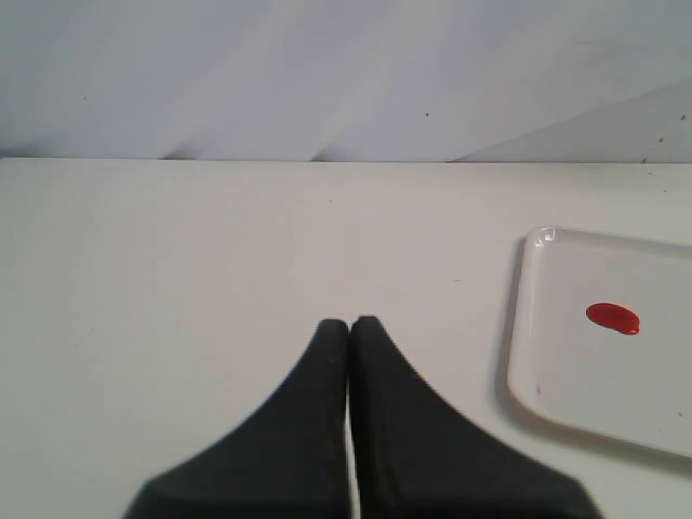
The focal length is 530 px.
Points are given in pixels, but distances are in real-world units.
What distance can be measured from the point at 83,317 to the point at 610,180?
23.62 inches

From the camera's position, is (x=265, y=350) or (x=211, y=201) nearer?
(x=265, y=350)

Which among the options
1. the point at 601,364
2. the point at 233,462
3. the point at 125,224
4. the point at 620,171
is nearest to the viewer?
the point at 233,462

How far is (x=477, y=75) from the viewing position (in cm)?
64.0

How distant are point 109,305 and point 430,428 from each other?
444 mm

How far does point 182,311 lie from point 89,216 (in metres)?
0.234

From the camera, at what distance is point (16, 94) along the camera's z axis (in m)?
0.699

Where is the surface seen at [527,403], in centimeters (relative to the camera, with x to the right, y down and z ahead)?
(12.1, 11.2, 35.6)

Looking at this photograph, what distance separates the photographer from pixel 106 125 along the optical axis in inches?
28.35

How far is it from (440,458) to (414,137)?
0.655 metres

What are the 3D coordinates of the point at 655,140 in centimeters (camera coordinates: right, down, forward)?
(39.3, -12.1, 67.9)

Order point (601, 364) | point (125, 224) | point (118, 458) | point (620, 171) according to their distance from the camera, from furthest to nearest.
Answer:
point (620, 171)
point (125, 224)
point (601, 364)
point (118, 458)

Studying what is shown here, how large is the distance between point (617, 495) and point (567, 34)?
19.36 inches

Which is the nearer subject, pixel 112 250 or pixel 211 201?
pixel 112 250

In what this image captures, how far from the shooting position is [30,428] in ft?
1.149

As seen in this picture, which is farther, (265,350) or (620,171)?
(620,171)

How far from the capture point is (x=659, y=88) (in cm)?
63.8

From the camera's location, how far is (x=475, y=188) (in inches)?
25.62

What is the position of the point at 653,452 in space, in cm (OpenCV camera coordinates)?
(18.6, 13.1, 32.4)

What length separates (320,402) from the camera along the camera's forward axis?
8.6 cm

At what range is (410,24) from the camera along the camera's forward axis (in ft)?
1.997

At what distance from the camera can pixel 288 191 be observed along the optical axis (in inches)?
25.77

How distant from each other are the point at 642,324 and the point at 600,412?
110mm
